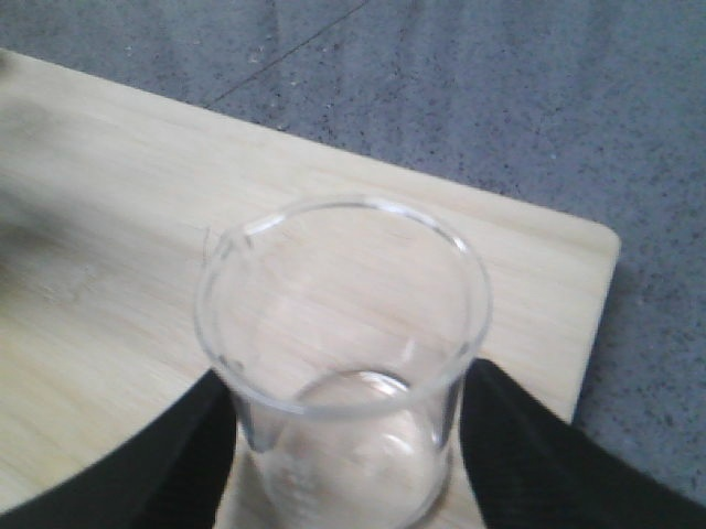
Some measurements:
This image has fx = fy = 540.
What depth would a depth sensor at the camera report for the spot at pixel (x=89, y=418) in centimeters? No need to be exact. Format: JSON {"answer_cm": 14}
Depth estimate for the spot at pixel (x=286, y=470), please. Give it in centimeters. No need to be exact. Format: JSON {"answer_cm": 13}
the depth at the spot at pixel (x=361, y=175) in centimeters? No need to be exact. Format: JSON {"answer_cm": 22}
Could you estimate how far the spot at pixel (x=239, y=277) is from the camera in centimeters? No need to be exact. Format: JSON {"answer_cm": 12}
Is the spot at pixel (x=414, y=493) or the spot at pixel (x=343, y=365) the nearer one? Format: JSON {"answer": "spot at pixel (x=414, y=493)"}
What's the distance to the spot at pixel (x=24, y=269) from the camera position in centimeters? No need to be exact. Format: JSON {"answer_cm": 18}
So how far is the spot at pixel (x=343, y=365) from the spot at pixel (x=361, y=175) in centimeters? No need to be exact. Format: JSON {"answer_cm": 9}
